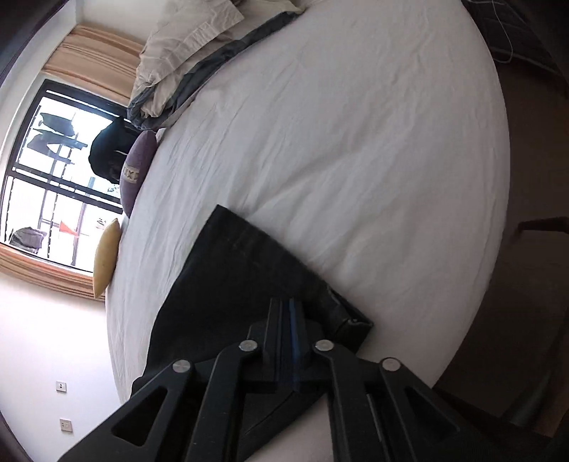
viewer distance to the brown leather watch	not in frame
deeper object, the yellow cushion vs pixel <241, 240>	the yellow cushion
